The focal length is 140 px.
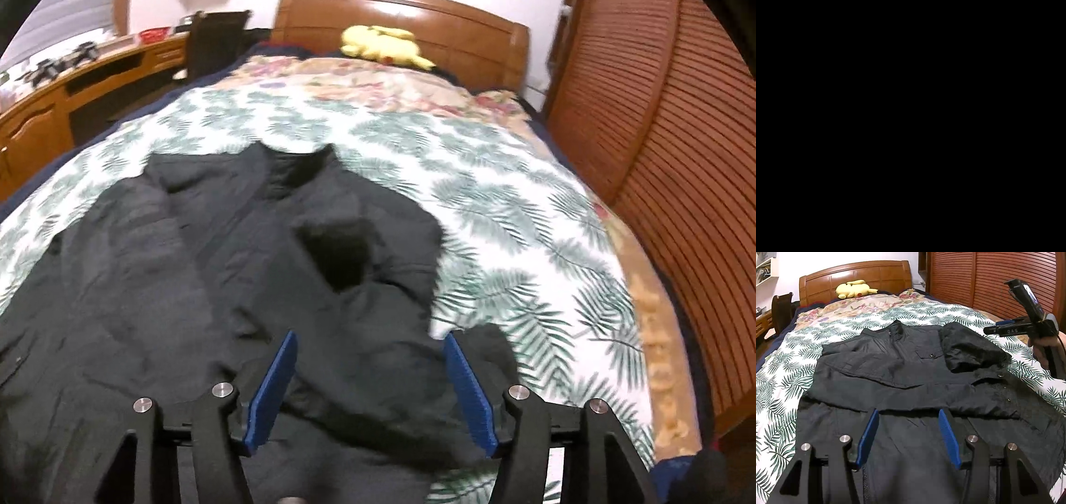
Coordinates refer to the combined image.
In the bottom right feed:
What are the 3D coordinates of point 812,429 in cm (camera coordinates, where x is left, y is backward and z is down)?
(17.2, -18.9, 9.1)

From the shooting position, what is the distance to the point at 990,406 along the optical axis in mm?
222

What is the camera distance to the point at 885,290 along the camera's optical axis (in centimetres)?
147.0

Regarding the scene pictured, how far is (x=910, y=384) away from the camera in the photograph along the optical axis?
30.1 centimetres

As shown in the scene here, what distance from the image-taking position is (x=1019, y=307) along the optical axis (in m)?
0.583

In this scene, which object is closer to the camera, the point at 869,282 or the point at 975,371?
the point at 975,371

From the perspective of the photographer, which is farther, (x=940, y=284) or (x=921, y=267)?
(x=921, y=267)

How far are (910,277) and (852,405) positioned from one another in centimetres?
190.9

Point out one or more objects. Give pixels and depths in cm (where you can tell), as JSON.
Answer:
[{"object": "wooden headboard", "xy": [856, 276], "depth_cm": 126.1}, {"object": "yellow plush toy", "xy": [855, 288], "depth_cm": 120.5}, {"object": "leaf-print bedcover", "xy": [769, 397]}, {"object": "slatted wooden wardrobe", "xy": [991, 264]}, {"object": "dark chair", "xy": [782, 312]}, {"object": "large black jacket", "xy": [888, 370], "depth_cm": 32.0}]

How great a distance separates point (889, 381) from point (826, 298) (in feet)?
5.315

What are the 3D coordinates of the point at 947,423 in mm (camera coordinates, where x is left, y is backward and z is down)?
(-26, -95, 32)

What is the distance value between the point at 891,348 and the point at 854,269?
1.582 metres

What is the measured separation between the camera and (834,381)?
0.922ft

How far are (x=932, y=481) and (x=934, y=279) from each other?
1.711m

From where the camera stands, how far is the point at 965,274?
86.6cm

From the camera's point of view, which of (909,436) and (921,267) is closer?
(909,436)

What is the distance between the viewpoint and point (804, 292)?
1.077 meters

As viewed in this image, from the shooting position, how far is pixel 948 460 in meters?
0.161
